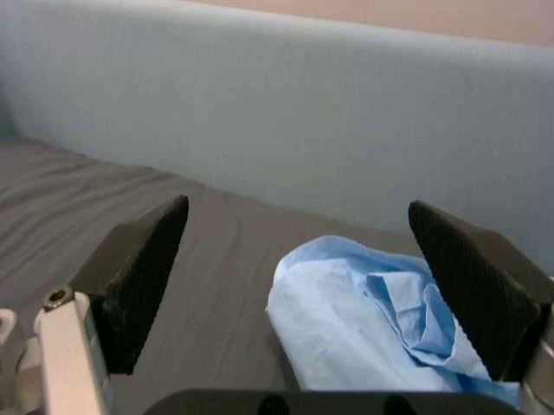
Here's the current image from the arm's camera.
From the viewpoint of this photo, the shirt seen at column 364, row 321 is 32 cm away.
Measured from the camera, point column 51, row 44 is 81 cm away.
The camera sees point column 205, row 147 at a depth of 79 cm.
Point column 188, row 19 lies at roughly 72 cm from the camera.
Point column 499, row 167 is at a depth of 65 cm.
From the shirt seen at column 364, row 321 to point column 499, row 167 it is 57 cm.
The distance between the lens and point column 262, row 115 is 73 cm.
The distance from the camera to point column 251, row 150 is 76 cm.
